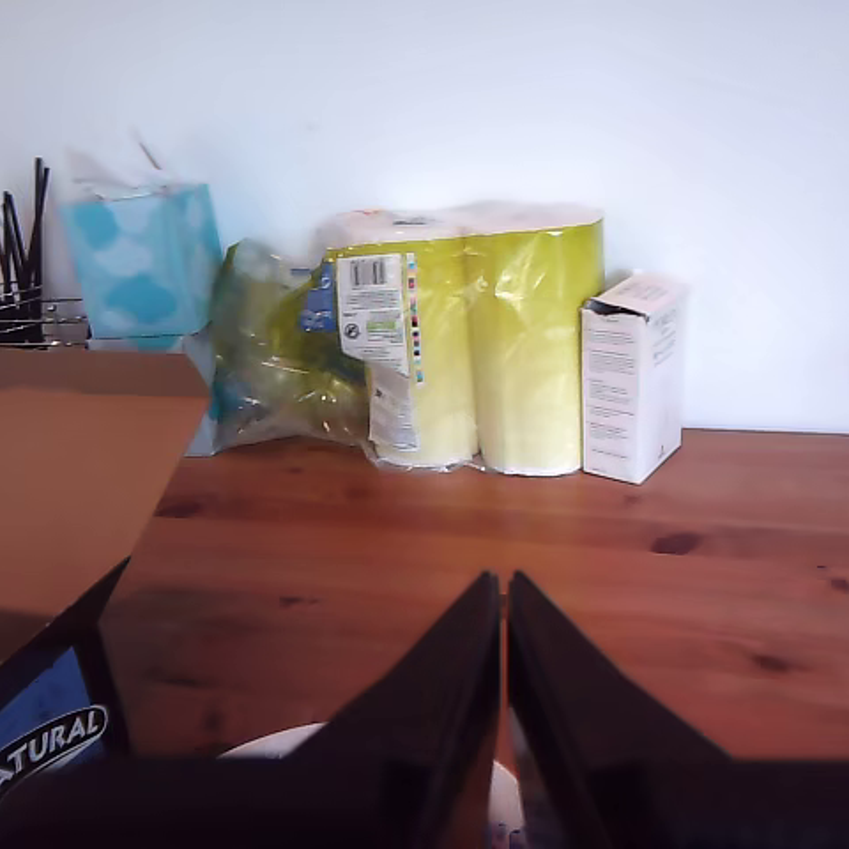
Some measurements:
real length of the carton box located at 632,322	17 centimeters
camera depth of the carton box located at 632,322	62 centimeters
